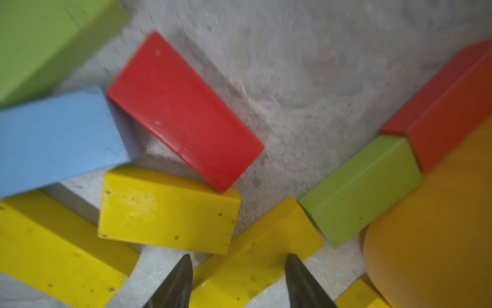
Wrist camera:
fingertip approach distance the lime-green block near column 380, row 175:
0.016 m
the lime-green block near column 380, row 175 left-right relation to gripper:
right
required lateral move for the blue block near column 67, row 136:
left
